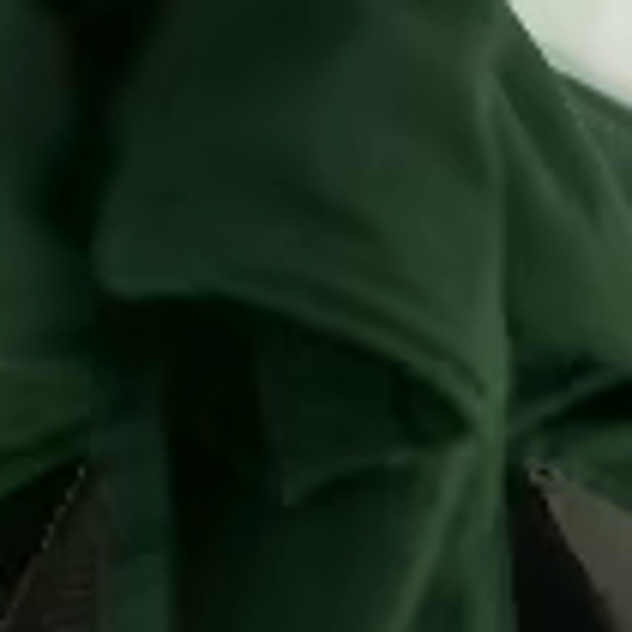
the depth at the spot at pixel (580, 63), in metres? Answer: Its depth is about 0.391 m.
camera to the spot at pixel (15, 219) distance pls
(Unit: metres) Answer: Depth: 0.278 m.
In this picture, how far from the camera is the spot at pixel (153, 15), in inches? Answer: The camera is 11.4 in from the spot at pixel (153, 15).
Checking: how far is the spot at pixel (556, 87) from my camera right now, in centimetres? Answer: It's 36.8 cm away.
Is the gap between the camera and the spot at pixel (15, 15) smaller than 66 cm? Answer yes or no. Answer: yes
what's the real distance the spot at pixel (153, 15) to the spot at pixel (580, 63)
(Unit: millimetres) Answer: It comes to 146 mm.
